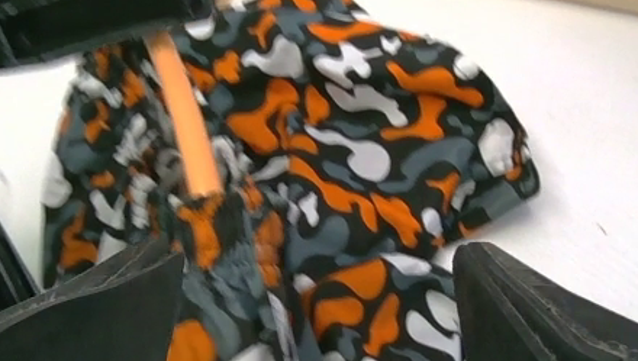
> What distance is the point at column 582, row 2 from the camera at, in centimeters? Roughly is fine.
48 cm.
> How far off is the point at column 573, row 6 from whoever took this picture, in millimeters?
479 mm.
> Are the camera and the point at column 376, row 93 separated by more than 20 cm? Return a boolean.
True
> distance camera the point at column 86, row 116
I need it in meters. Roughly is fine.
0.42 m.
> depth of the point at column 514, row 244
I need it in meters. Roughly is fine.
0.39 m.
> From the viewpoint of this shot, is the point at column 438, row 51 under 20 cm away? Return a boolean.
False
